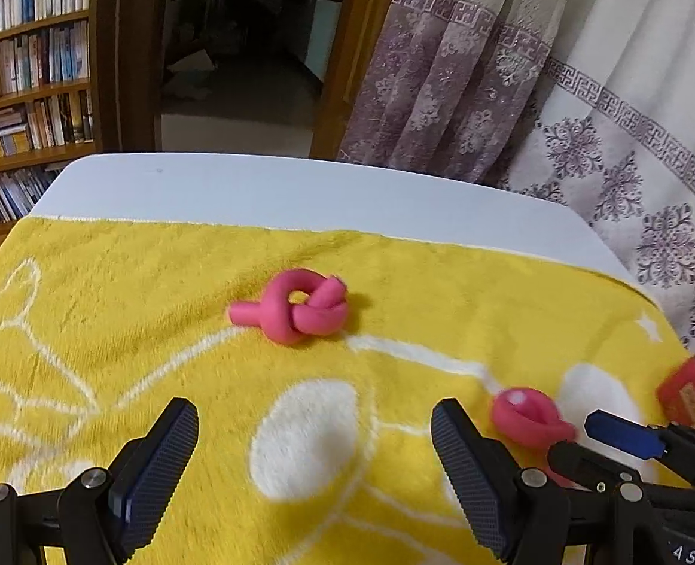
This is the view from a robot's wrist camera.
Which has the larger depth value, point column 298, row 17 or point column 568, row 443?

point column 298, row 17

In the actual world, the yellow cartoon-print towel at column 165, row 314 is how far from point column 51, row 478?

12.3 centimetres

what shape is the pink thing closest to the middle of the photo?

it's a thick tube looped into a knot, with its two ends sticking out.

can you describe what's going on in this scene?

a gripper with two dark fingers is reaching over a table covered by a fuzzy yellow cloth with white patterns, with a couple of pink knotted things lying on it. behind the table there are shelves of books on the left, an open doorway, and a patterned curtain on the right.

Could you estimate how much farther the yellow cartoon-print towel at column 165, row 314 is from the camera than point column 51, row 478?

9.3 centimetres

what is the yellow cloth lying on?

a white table

